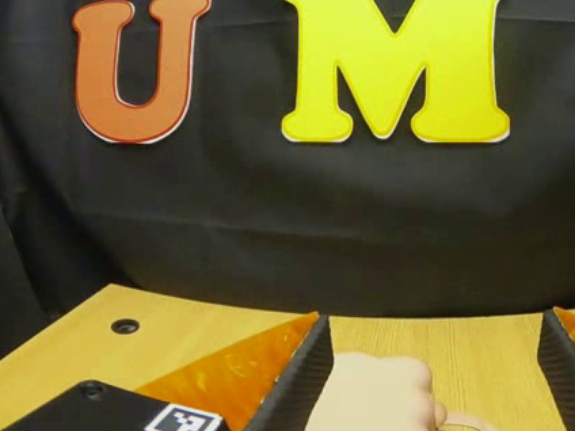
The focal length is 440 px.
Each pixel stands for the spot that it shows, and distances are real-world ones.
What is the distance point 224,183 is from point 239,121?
0.119 metres

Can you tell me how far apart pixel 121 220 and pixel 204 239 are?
191 mm

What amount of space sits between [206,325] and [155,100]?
1.405 feet

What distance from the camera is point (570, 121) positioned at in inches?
20.24

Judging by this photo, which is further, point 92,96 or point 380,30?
point 92,96

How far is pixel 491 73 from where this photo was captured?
1.735 ft

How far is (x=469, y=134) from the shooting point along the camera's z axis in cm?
56.4

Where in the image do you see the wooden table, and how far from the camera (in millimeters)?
(517,359), 518 millimeters

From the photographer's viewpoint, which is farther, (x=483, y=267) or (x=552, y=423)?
(x=483, y=267)

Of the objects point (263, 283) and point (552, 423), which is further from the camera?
point (263, 283)

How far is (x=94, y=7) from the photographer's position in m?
0.709

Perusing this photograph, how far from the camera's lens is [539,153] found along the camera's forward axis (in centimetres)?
54.6

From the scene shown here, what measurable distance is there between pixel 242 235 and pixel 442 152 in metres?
0.367

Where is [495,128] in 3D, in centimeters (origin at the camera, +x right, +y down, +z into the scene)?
(29.5, -13.9, 55.0)

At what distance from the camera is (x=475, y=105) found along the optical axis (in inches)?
21.66

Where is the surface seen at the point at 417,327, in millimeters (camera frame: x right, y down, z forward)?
(190, 207, 647)

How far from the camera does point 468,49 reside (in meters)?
0.529

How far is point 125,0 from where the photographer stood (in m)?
0.681
